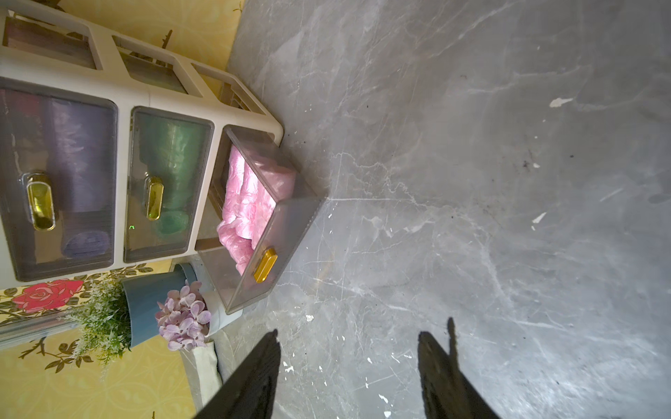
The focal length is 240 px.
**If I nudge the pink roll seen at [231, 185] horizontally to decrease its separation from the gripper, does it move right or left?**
right

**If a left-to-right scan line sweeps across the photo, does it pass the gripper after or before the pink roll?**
after

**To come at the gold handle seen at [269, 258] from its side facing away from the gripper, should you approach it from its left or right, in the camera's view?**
left

